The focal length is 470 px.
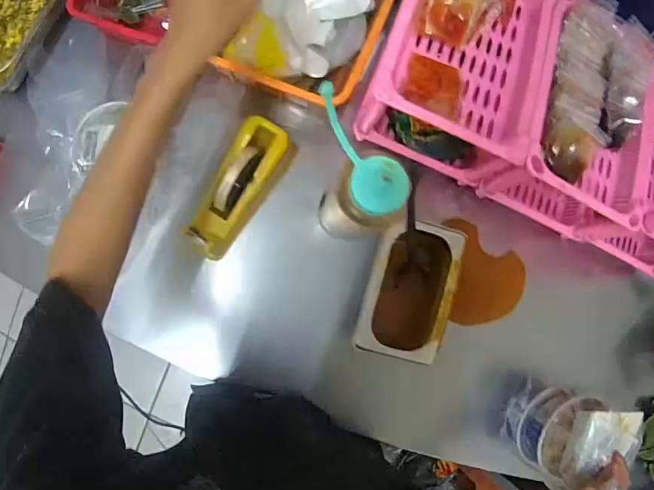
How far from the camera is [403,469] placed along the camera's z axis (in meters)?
1.213

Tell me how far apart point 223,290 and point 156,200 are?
0.160 meters

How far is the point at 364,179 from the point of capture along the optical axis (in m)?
0.460

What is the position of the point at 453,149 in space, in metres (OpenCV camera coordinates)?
(0.193, -0.143, 0.682)

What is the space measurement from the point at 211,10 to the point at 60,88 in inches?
18.09

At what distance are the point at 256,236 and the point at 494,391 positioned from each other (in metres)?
0.451

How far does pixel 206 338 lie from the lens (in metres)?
0.657

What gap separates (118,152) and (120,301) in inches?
15.08

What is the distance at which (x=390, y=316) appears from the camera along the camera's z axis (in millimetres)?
654

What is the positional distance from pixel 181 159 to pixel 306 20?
26.5 centimetres

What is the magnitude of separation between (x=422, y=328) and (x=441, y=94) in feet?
1.028

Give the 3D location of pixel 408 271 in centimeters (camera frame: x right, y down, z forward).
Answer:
(11.2, 3.8, 64.0)

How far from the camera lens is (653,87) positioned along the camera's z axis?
1.791 feet

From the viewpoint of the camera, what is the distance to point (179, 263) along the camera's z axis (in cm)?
64.3

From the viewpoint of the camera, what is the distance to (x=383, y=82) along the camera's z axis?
1.642 feet

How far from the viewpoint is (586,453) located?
0.496 meters

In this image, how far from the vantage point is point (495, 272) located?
0.679 metres

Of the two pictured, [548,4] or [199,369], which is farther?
[199,369]

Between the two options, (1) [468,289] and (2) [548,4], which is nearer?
(2) [548,4]

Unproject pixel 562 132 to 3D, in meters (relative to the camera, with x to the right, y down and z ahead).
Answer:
(0.299, -0.136, 0.523)
